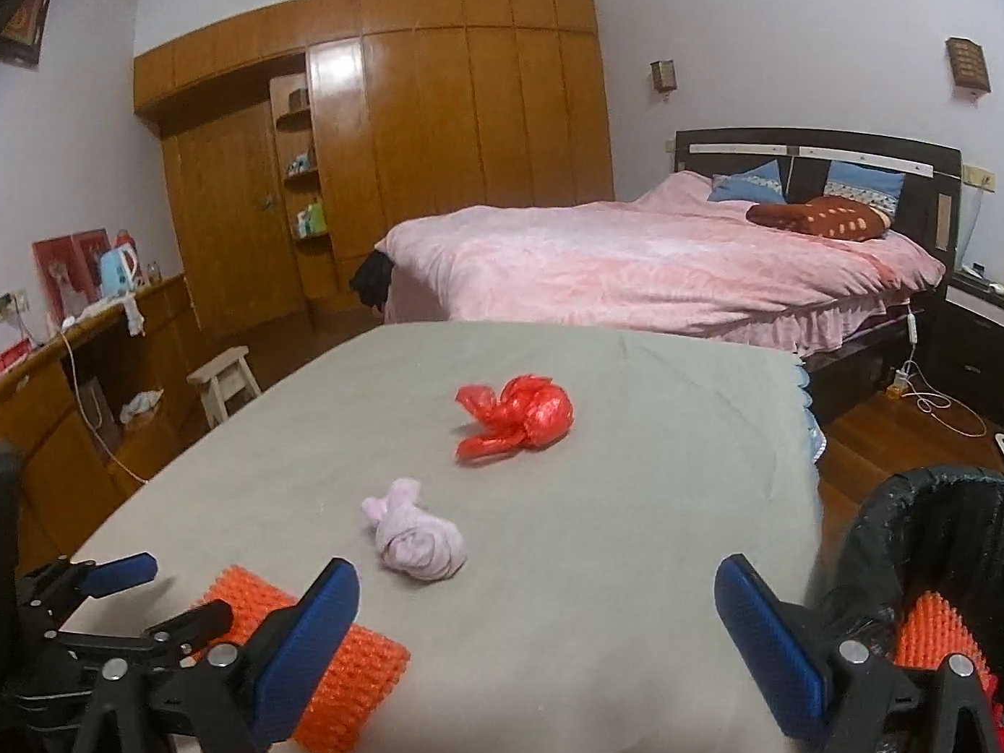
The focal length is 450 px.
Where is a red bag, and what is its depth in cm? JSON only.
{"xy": [522, 418], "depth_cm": 30.4}
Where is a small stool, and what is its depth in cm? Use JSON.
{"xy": [229, 381], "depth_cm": 159.9}
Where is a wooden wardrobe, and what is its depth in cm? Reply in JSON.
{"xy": [428, 121], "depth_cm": 253.8}
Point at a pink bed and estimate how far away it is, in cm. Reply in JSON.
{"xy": [645, 266], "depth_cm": 77.4}
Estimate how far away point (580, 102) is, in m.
2.90
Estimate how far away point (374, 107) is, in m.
2.32
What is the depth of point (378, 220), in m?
2.75
